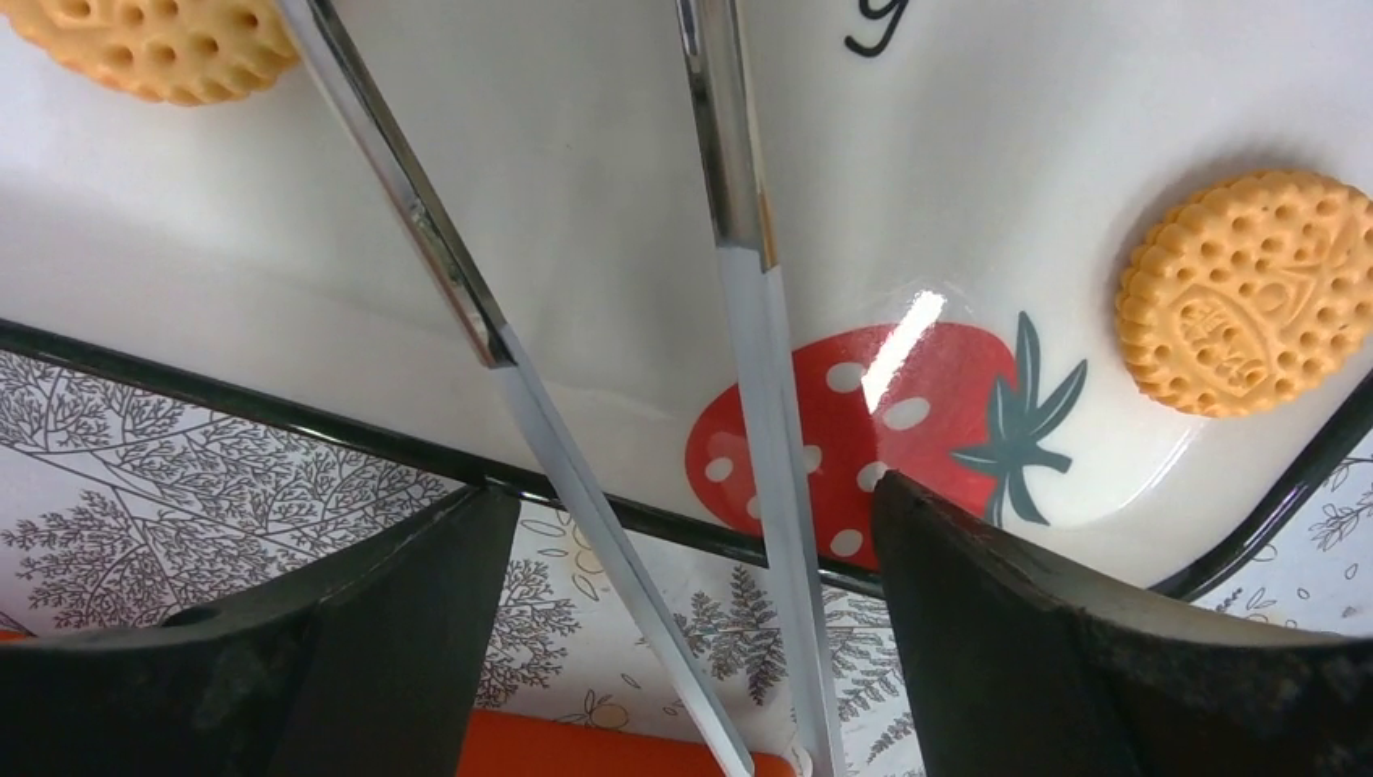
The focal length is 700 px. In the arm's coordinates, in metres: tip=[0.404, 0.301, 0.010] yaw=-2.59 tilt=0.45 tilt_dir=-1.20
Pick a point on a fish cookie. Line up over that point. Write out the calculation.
Fish cookie: at (1245, 282)
Going straight down, the gripper lands at: (688, 478)
Gap right in the picture ≈ 0.103 m
Gap up in the picture ≈ 0.043 m
Picture right, in the arm's axes = (cos(yaw), sin(yaw)) = (cos(-2.59), sin(-2.59)) = (-0.852, -0.524)
Picture up, in the arm's axes = (-sin(yaw), cos(yaw)) = (0.524, -0.852)
Move = gap right × picture right + gap up × picture up = 0.103 × (-0.852, -0.524) + 0.043 × (0.524, -0.852) = (-0.065, -0.091) m
Target = tip + move = (0.404, 0.301) + (-0.065, -0.091) = (0.339, 0.210) m
Length of the move = √((-0.065)² + (-0.091)²) = 0.112 m
Already lined up (within 0.02 m)? 0.112 ≥ 0.02, so no
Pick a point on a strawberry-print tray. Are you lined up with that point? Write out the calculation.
Strawberry-print tray: at (988, 136)
Going straight down, the gripper lands at: (688, 478)
Gap right in the picture ≈ 0.054 m
Gap up in the picture ≈ 0.069 m
Picture right, in the arm's axes = (cos(yaw), sin(yaw)) = (cos(-2.59), sin(-2.59)) = (-0.852, -0.524)
Picture up, in the arm's axes = (-sin(yaw), cos(yaw)) = (0.524, -0.852)
Move = gap right × picture right + gap up × picture up = 0.054 × (-0.852, -0.524) + 0.069 × (0.524, -0.852) = (-0.010, -0.087) m
Target = tip + move = (0.404, 0.301) + (-0.010, -0.087) = (0.394, 0.214) m
Length of the move = √((-0.010)² + (-0.087)²) = 0.088 m
Lined up (within 0.02 m)? 0.088 ≥ 0.02, so no
